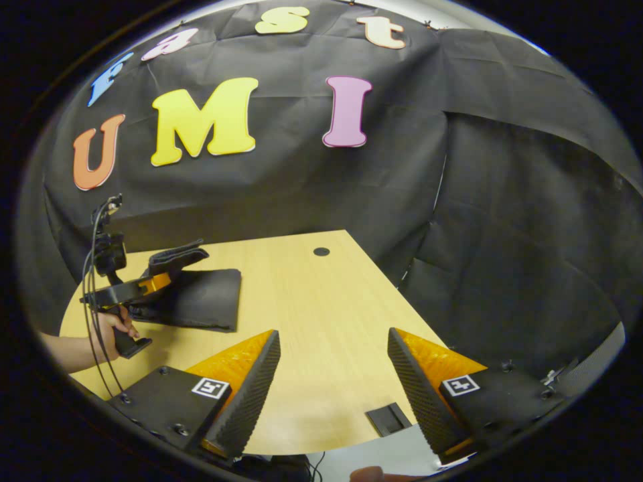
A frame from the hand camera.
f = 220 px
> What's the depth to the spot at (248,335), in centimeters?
41.0 cm
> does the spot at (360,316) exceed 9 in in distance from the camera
yes
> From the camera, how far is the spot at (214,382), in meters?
0.067 m
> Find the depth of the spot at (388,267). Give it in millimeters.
984 mm
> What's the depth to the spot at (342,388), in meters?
0.291 m
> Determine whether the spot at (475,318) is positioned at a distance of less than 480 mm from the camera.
no
